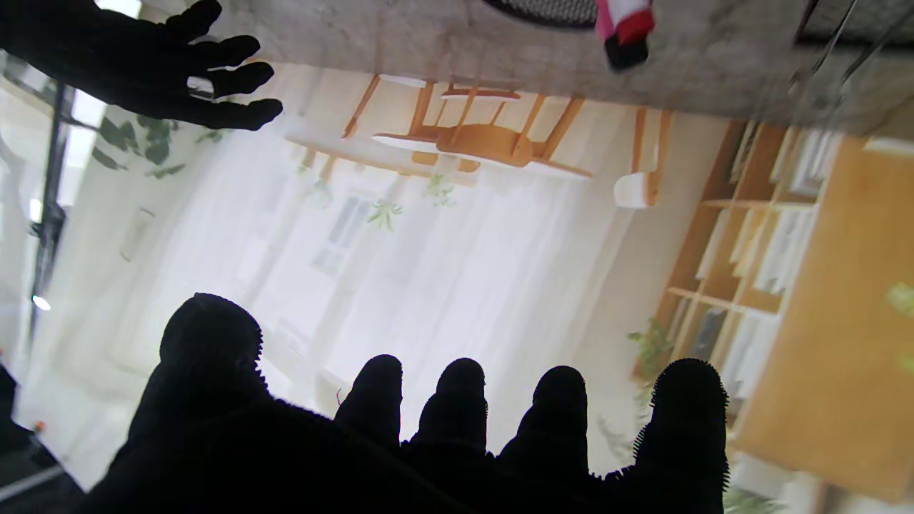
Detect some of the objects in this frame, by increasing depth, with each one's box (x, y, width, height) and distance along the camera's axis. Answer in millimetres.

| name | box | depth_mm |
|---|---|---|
| pink and black object | [596, 0, 59, 71] | 160 |
| black metal stand | [29, 81, 46, 260] | 992 |

